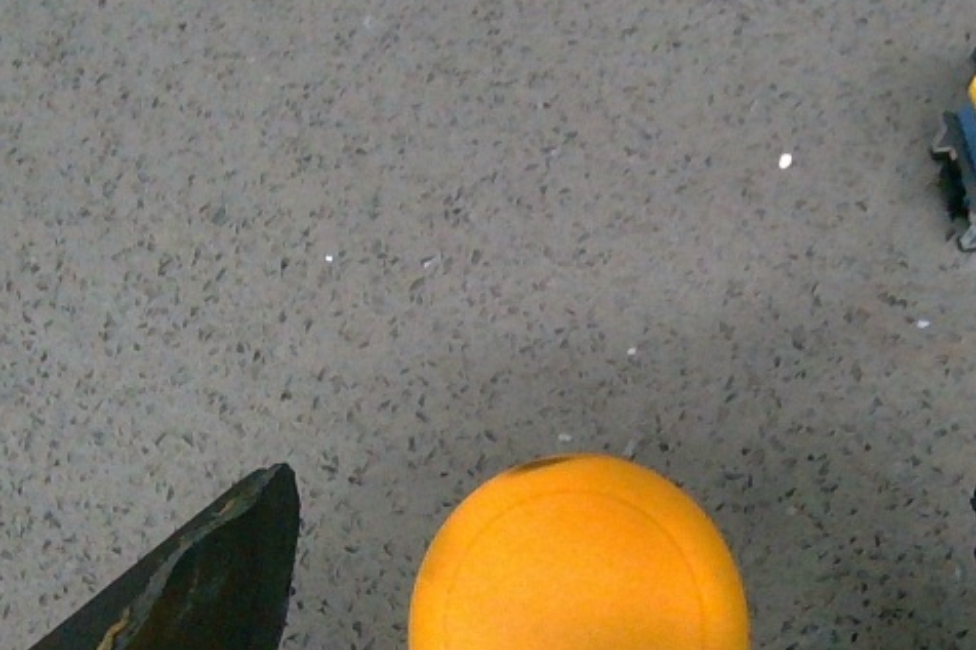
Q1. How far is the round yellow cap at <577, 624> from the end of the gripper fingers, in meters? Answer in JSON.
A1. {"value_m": 0.019}

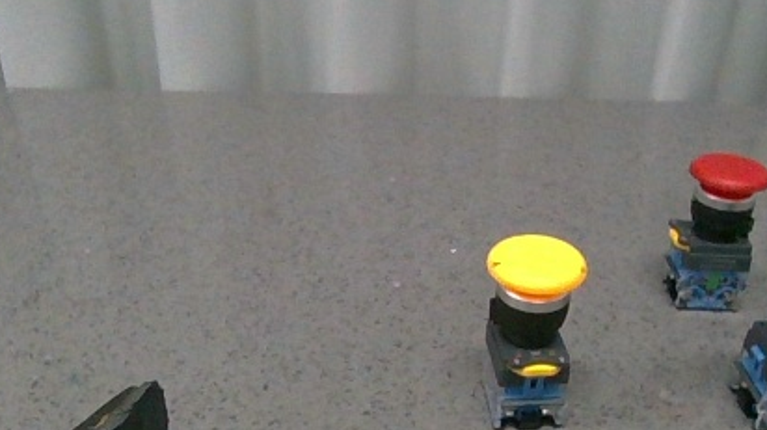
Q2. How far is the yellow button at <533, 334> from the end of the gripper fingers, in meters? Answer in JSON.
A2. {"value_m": 0.194}

